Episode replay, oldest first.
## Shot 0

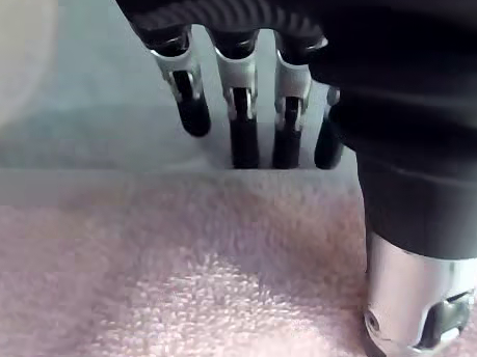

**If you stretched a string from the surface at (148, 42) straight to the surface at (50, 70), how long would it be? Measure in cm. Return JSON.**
{"answer_cm": 7.3}

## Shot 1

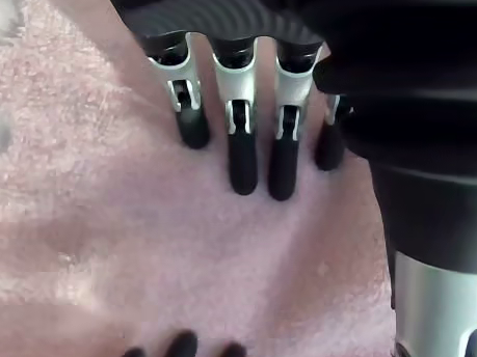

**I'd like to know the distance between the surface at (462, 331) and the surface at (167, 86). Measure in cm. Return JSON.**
{"answer_cm": 14.7}

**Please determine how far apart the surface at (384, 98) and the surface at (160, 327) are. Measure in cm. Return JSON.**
{"answer_cm": 18.3}

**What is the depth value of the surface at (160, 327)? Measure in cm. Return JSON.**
{"answer_cm": 18.8}

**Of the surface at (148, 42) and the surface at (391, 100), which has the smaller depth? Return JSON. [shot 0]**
{"answer": "surface at (391, 100)"}

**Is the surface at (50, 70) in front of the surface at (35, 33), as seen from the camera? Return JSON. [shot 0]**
{"answer": false}

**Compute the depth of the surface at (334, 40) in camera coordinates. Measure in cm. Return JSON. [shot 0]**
{"answer_cm": 6.8}

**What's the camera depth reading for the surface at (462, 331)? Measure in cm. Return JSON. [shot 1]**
{"answer_cm": 7.0}

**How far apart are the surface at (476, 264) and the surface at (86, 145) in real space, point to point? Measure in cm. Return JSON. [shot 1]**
{"answer_cm": 20.3}

